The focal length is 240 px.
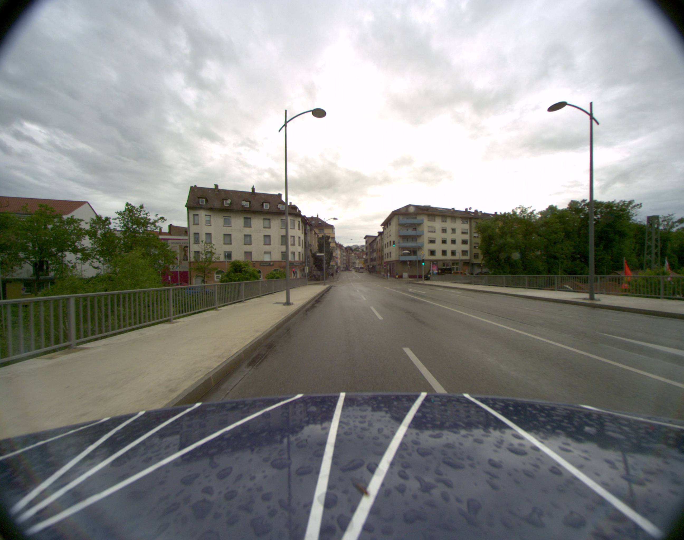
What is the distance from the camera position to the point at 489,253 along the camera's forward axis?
45.6 m

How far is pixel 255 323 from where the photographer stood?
295 inches

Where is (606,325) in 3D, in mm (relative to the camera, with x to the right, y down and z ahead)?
(9214, 1853, 8414)

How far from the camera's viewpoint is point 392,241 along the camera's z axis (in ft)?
208

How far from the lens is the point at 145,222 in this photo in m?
28.8

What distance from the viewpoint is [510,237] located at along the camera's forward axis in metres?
42.2

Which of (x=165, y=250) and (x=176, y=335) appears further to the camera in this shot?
(x=165, y=250)

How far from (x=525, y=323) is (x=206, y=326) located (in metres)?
11.0

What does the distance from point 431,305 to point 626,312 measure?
26.6 ft

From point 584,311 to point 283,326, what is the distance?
12821mm

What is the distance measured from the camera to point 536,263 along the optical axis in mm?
46709

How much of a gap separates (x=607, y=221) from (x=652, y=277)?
183 feet

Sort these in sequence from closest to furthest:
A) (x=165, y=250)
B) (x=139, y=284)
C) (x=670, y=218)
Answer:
(x=139, y=284) → (x=165, y=250) → (x=670, y=218)

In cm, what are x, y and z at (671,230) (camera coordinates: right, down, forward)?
(8821, -1141, 6454)

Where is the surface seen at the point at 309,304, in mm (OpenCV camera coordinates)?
(-1719, 1659, 12330)

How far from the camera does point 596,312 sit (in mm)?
10230

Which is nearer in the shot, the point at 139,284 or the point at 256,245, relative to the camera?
the point at 139,284

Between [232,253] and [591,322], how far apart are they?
45.2 m

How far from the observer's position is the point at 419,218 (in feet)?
195

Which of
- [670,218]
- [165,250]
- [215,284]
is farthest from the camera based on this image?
[670,218]

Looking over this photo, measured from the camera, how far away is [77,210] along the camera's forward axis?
36.9 metres

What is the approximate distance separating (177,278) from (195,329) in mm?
49748

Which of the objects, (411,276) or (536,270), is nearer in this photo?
(536,270)
